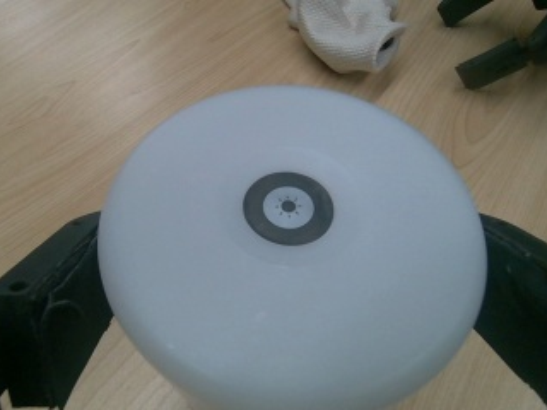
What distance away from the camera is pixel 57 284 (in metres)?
0.062

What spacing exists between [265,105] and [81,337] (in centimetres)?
6.4

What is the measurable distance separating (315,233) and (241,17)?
32.8 cm

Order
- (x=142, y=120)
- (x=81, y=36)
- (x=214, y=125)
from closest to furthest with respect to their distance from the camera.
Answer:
(x=214, y=125) → (x=142, y=120) → (x=81, y=36)

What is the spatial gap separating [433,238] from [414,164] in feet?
0.057

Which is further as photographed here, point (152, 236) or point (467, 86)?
point (467, 86)

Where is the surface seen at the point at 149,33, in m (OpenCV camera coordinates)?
(-0.111, -0.154, 0.321)

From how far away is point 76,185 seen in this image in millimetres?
222

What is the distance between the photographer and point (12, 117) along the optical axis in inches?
9.94

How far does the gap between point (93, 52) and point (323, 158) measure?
11.90 inches

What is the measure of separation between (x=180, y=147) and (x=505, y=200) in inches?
8.86

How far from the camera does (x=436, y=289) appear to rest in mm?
67

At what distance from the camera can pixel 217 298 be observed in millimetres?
62

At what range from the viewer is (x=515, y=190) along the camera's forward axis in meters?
0.242

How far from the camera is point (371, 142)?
83mm

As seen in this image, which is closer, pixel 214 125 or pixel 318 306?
pixel 318 306

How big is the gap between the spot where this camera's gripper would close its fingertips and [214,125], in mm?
41

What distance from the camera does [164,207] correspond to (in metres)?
0.070

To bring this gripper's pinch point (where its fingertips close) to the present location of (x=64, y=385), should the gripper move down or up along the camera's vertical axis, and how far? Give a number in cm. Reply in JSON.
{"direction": "down", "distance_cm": 2.7}

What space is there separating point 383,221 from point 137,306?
4.8cm

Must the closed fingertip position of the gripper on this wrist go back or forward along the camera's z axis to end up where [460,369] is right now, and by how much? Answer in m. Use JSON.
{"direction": "forward", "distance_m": 0.064}

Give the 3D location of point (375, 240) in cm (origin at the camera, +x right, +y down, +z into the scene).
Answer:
(1.8, 0.6, 7.0)

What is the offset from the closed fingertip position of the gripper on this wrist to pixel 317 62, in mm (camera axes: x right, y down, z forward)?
(35, -124, 194)

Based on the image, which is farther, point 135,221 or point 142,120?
point 142,120

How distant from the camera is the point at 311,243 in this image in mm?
69

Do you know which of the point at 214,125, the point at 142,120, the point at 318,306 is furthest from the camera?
the point at 142,120

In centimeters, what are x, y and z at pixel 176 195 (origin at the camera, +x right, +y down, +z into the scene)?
(-1.9, -0.2, 7.2)
